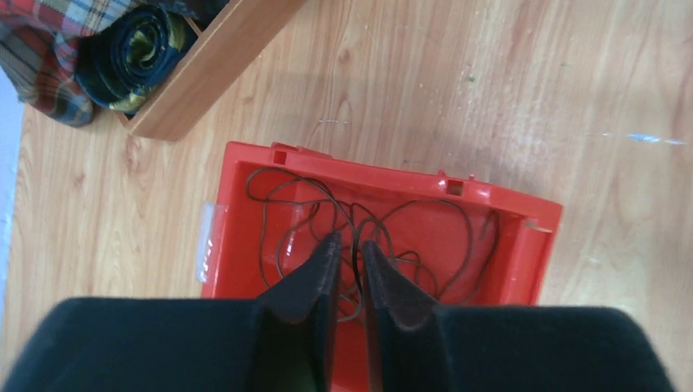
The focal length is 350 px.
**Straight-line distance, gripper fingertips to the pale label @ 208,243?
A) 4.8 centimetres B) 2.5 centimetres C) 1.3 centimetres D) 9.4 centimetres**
D)

